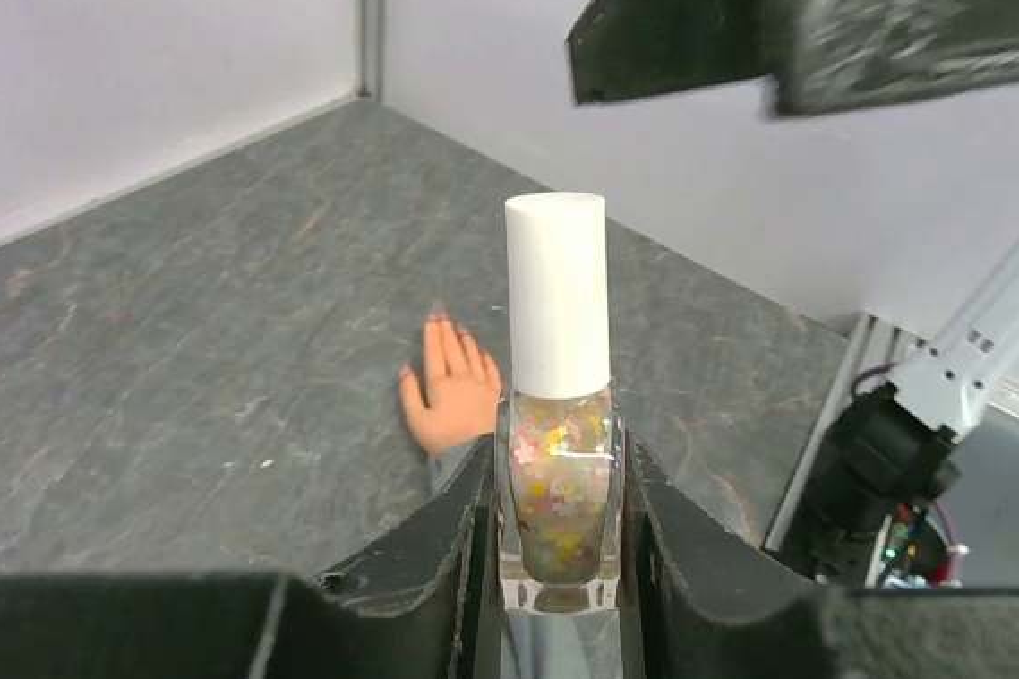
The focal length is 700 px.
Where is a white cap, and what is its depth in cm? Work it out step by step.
Location: (557, 251)
Opposite edges: (554, 193), (561, 397)
Apparent size = √((561 − 554)² + (397 − 193)²) = 204 px
Real size ≈ 3.1 cm
Depth = focal length × real size ÷ apparent size = 700 × 3.1 ÷ 204 = 10.6 cm
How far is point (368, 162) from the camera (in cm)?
83.6
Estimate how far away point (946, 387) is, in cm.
47.8
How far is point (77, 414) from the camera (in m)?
0.524
